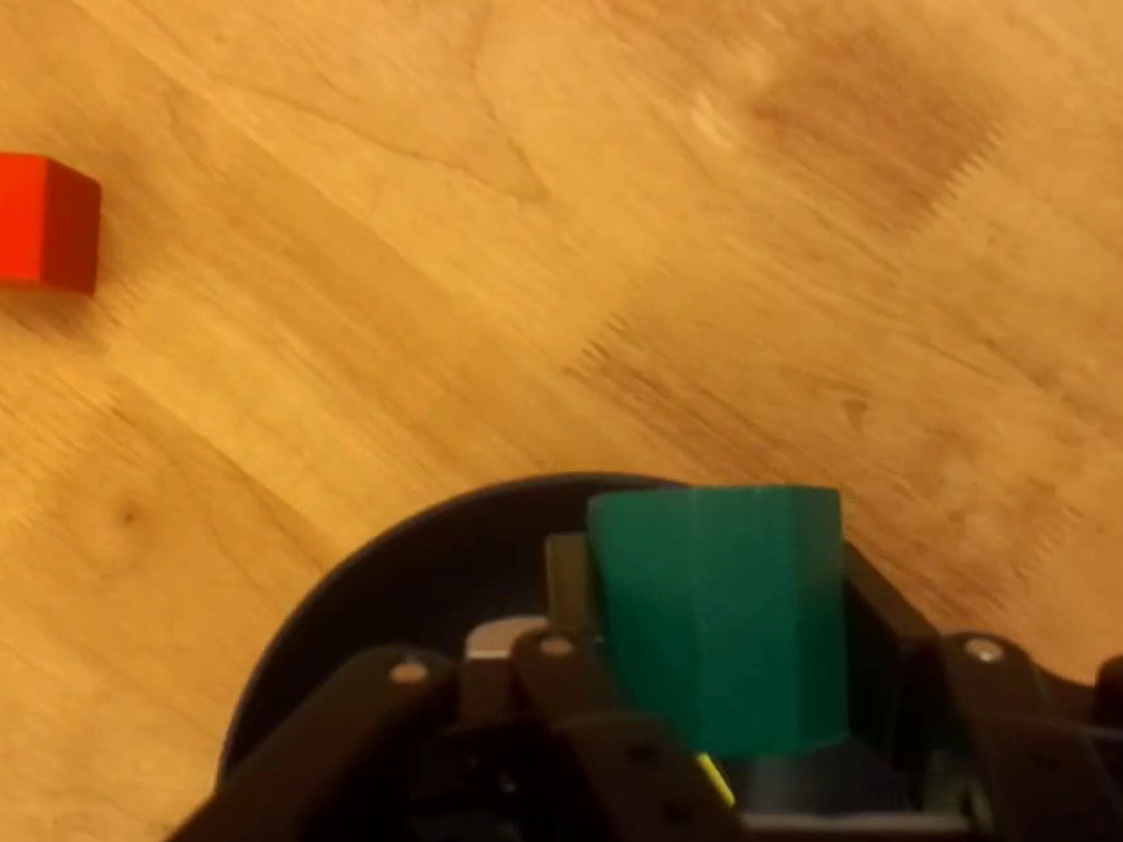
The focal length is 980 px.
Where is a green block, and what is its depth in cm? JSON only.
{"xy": [731, 629], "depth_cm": 13.8}
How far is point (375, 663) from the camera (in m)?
0.119
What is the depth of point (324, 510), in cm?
28.5
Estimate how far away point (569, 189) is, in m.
0.274
